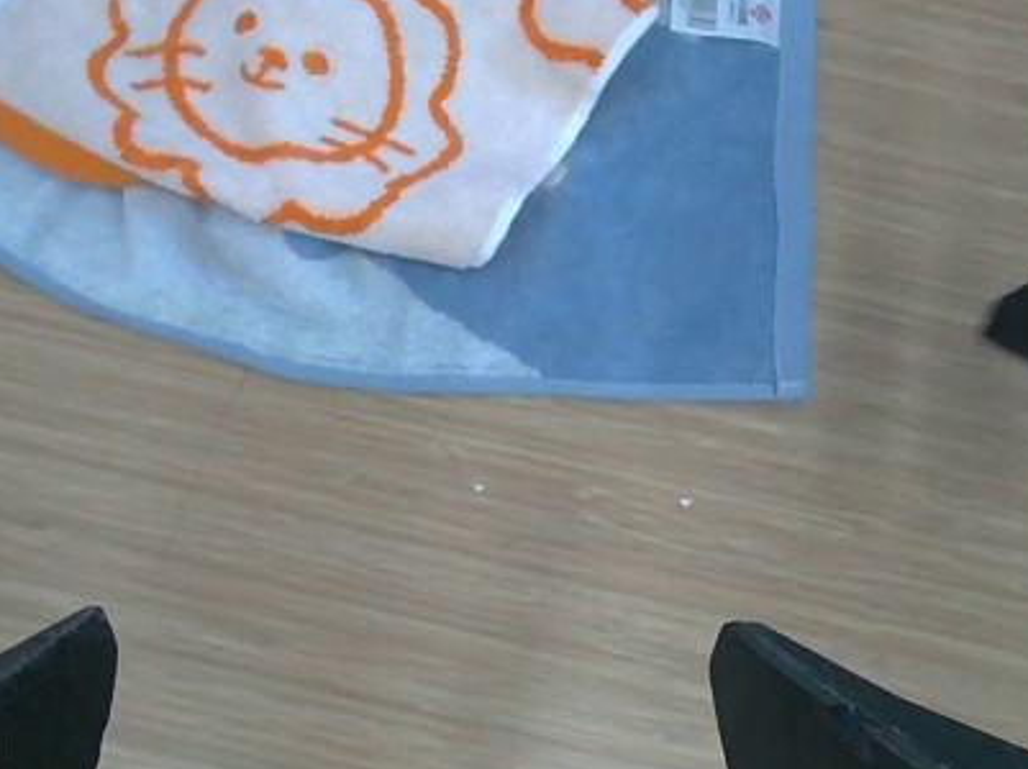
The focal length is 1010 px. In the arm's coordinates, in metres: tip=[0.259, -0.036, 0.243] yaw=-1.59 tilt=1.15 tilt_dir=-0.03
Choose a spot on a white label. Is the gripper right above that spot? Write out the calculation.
White label: pixel (708, 8)
Where the gripper would land: (418, 735)
Gap right in the picture: about 0.127 m
Gap up in the picture: about 0.314 m
Picture right, in the arm's axes = (cos(yaw), sin(yaw)) = (cos(-1.59), sin(-1.59)) = (-0.019, -1.000)
Picture up, in the arm's axes = (-sin(yaw), cos(yaw)) = (1.000, -0.019)
Move = gap right * picture right + gap up * picture up = 0.127 * (-0.019, -1.000) + 0.314 * (1.000, -0.019) = (0.312, -0.133) m
Target = tip + move = (0.259, -0.036) + (0.312, -0.133) = (0.571, -0.169) m
Distance to move = sqrt(0.312^2 + (-0.133)^2) = 0.339 m
Lined up (within 0.02 m)? 0.339 >= 0.02, so no
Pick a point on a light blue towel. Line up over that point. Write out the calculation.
Light blue towel: pixel (649, 278)
Where the gripper would land: (418, 735)
Gap right in the picture: about 0.094 m
Gap up in the picture: about 0.183 m
Picture right, in the arm's axes = (cos(yaw), sin(yaw)) = (cos(-1.59), sin(-1.59)) = (-0.019, -1.000)
Picture up, in the arm's axes = (-sin(yaw), cos(yaw)) = (1.000, -0.019)
Move = gap right * picture right + gap up * picture up = 0.094 * (-0.019, -1.000) + 0.183 * (1.000, -0.019) = (0.181, -0.097) m
Target = tip + move = (0.259, -0.036) + (0.181, -0.097) = (0.440, -0.133) m
Distance to move = sqrt(0.181^2 + (-0.097)^2) = 0.205 m
Already lined up (within 0.02 m)? 0.205 >= 0.02, so no
